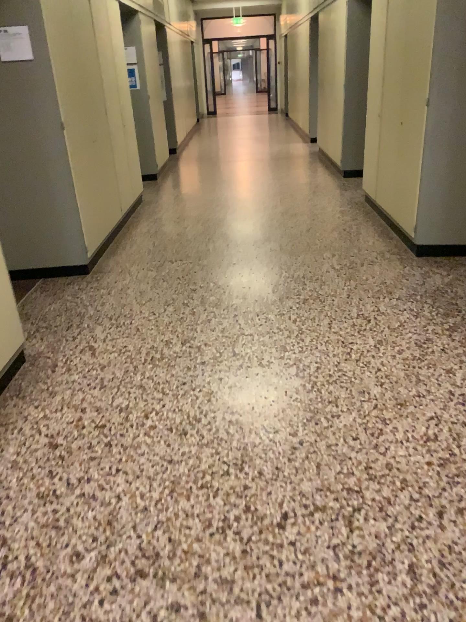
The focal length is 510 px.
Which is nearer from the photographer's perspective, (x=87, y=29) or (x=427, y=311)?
(x=427, y=311)

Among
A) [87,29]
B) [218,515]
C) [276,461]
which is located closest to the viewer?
[218,515]

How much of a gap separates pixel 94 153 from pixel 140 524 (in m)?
3.47

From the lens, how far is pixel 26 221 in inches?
154

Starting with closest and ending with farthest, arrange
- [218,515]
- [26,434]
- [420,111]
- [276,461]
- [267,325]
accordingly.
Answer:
[218,515] → [276,461] → [26,434] → [267,325] → [420,111]

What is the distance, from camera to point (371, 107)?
4812mm

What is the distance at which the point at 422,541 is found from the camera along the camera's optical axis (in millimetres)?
1705

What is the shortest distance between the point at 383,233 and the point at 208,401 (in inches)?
112

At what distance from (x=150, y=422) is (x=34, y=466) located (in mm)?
525

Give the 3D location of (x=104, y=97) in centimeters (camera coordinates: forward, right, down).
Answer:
(482, -120, -194)

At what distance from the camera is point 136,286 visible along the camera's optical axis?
3908 mm

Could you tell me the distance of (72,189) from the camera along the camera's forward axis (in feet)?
12.7

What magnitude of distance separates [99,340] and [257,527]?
67.9 inches

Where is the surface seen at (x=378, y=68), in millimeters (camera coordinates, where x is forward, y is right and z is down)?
(4598, 1315, -2115)

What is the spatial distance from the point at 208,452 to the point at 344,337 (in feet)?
3.92

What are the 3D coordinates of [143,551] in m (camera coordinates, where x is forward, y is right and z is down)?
(1.74, -0.30, 0.84)

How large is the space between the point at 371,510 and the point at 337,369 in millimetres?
953

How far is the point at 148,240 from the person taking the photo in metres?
4.87

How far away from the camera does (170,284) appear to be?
390cm

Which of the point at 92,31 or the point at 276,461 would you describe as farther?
the point at 92,31

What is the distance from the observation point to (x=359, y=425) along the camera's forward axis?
2.28m

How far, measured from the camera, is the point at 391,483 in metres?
1.94

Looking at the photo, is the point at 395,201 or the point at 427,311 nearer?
the point at 427,311
